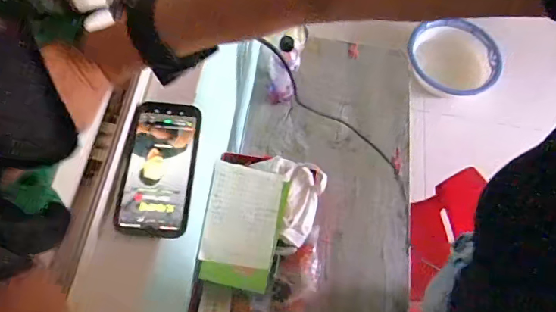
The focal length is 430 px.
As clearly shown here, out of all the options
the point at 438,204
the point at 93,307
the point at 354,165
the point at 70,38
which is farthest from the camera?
the point at 438,204

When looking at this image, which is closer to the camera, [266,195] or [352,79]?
[266,195]

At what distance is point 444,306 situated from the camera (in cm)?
50.3

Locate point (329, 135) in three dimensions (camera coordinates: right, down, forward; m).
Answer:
(0.127, -0.051, 1.045)

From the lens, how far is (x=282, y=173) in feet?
2.795

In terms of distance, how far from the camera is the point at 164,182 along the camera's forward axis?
497 mm

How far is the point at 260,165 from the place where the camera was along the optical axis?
0.896 metres

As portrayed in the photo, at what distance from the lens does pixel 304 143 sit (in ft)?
3.394

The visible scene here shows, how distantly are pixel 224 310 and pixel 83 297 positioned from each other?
0.799ft

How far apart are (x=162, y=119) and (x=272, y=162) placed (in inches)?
14.47

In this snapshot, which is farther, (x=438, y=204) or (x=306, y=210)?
(x=438, y=204)

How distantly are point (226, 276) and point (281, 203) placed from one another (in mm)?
177

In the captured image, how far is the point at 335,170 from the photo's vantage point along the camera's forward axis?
1012 mm

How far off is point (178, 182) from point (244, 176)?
329mm

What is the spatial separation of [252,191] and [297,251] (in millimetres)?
143

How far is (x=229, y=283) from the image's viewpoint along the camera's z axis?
2.533 ft

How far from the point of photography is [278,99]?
3.426 ft

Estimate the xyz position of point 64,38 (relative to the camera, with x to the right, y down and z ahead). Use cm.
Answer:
(-19.1, -10.5, 38.2)

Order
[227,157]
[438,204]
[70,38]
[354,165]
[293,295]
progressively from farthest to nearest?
[438,204] → [354,165] → [227,157] → [293,295] → [70,38]

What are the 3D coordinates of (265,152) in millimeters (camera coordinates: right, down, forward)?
(-30, -8, 1017)

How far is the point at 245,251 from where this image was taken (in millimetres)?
795

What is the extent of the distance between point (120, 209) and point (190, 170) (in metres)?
0.090

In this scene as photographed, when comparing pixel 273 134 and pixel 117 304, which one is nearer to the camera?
pixel 117 304
